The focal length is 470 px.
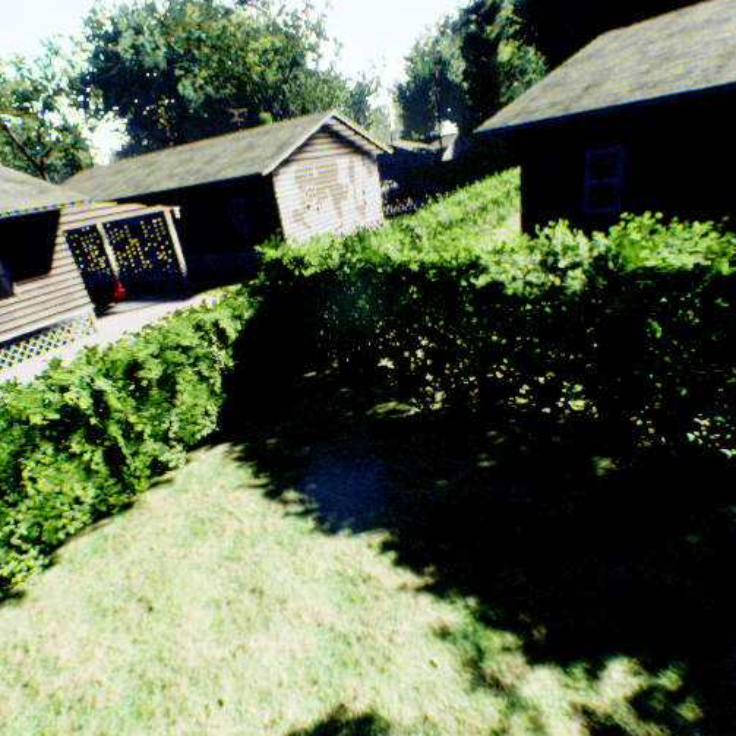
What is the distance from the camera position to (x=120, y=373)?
22.2 feet

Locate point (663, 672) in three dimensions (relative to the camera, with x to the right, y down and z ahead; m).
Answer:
(2.48, 2.57, 3.94)

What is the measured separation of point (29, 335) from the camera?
14974mm

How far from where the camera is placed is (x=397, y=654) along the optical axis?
4.35m

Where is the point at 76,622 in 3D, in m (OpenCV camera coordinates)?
(-3.37, 2.94, 5.16)

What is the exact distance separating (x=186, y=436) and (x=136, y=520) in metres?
1.57

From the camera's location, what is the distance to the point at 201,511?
6727 mm

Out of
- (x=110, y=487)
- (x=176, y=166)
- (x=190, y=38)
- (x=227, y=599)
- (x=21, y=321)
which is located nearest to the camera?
(x=227, y=599)

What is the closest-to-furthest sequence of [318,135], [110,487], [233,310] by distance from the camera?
[110,487], [233,310], [318,135]

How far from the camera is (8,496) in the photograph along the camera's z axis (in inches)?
217

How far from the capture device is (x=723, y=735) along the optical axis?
349 cm

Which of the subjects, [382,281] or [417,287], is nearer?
[417,287]

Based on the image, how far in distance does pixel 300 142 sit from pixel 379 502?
19.7 meters

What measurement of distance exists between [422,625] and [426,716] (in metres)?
0.85

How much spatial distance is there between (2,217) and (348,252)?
11.3 metres

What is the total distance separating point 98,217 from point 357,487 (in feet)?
51.0

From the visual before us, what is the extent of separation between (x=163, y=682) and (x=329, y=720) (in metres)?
1.74

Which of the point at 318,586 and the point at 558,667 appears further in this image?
the point at 318,586

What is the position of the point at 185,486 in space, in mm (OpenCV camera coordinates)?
(-2966, 1922, 7370)

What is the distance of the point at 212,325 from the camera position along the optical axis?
8295 millimetres

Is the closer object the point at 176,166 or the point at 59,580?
the point at 59,580

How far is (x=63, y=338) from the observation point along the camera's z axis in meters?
15.9

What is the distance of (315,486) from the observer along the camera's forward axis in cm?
692
